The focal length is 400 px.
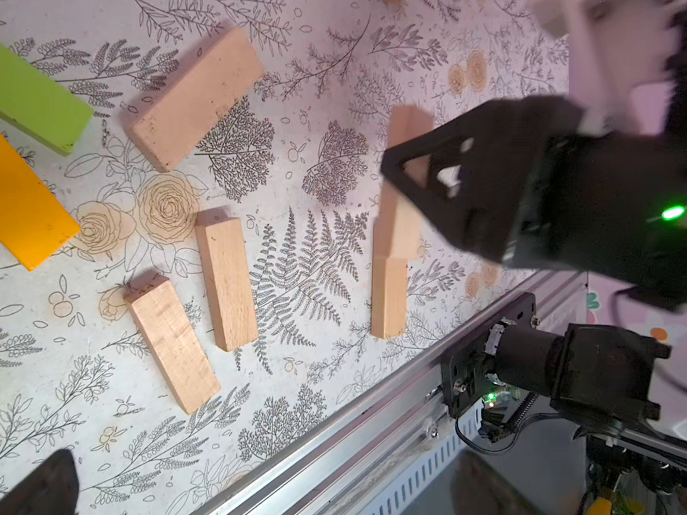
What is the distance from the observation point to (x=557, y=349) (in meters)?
0.448

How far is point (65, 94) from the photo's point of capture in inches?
6.34

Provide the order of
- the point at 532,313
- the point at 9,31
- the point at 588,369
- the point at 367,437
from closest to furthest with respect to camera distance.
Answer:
the point at 9,31 < the point at 367,437 < the point at 588,369 < the point at 532,313

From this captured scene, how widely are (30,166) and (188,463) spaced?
0.610ft

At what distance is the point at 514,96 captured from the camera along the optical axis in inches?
19.25

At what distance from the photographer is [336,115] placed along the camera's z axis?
30.0cm

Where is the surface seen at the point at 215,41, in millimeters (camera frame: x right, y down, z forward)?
(-77, -121, 223)

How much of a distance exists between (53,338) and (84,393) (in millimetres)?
33

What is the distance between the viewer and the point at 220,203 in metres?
0.239

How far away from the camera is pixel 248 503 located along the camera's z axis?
277mm

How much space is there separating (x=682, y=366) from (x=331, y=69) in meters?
0.356

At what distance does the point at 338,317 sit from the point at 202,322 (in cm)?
11.8

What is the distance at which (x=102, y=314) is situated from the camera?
7.64 inches

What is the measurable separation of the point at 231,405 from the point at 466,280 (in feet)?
0.949

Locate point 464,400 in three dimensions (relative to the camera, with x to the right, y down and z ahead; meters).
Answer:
(0.122, 0.141, 0.462)

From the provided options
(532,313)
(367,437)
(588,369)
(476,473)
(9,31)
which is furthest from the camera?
(532,313)

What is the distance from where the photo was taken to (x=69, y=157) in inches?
6.86

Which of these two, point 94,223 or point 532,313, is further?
point 532,313

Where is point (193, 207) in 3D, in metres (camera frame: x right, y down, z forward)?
(-0.091, -0.028, 0.225)

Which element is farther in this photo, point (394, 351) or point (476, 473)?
point (394, 351)

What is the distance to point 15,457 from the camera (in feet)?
0.561

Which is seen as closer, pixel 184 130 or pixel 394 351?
pixel 184 130

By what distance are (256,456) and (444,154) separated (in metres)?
0.222
